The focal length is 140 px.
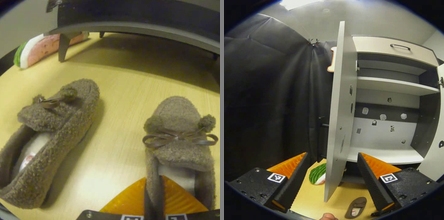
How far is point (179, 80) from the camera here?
0.271m

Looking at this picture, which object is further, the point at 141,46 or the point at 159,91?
the point at 141,46

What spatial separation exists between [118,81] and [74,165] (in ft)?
0.633

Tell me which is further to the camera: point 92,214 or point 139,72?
point 139,72

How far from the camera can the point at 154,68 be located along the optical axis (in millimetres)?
302

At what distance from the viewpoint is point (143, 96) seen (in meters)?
0.238

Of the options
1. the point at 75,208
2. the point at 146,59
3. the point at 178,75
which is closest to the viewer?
the point at 75,208

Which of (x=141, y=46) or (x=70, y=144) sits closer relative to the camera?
(x=70, y=144)

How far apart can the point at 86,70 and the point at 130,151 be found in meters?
0.232

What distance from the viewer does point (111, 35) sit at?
51.7 cm

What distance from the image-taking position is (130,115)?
209mm

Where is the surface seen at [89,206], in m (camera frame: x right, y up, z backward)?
(-0.036, -0.127, -0.123)

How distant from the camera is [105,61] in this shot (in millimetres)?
332

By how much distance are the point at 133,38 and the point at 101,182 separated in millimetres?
551

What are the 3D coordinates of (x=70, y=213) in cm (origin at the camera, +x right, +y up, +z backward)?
(-6.5, -13.8, -11.6)

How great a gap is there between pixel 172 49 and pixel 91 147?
44.2 cm

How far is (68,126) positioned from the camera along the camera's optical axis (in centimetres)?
14.2

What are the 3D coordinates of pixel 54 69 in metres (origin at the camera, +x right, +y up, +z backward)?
(-0.157, 0.121, -0.327)

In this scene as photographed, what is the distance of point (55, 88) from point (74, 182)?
8.19 inches

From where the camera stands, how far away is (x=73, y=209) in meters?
0.120

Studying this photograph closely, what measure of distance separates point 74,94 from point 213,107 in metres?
0.255

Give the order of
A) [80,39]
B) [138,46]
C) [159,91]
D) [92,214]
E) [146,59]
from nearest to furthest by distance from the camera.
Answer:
[92,214] < [159,91] < [146,59] < [138,46] < [80,39]

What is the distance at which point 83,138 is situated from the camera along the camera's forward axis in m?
0.188
